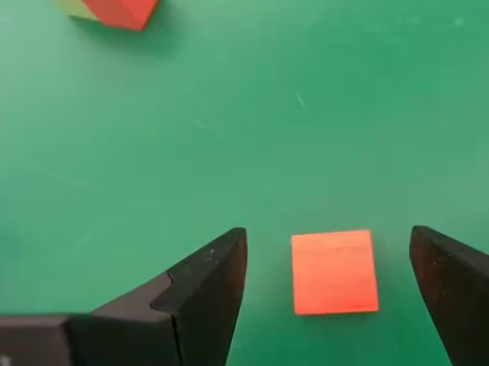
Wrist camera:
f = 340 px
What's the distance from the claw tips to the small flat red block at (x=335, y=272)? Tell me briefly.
Roughly 0.9 inches.
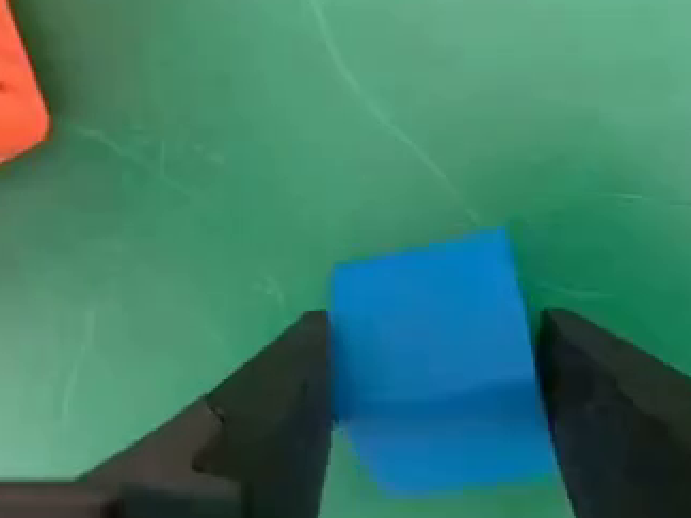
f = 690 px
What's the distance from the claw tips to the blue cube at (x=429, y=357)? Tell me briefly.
Roughly 0.6 inches.
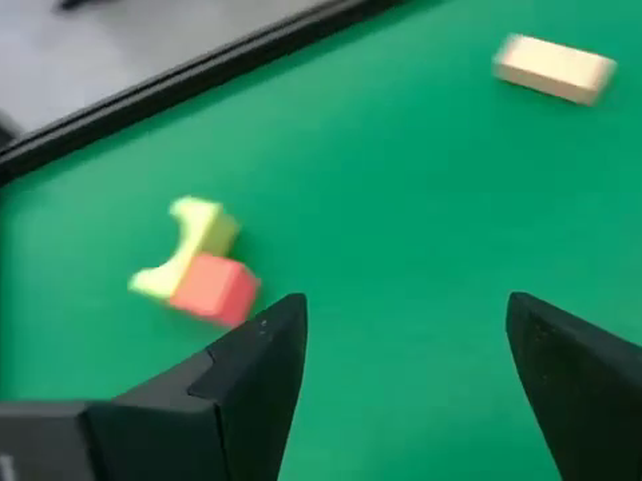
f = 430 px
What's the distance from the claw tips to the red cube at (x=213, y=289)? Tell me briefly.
Roughly 6.2 inches.
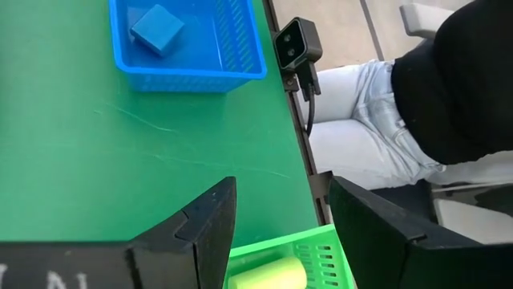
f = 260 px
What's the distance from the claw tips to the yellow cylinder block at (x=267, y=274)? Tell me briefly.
Roughly 4.8 inches.
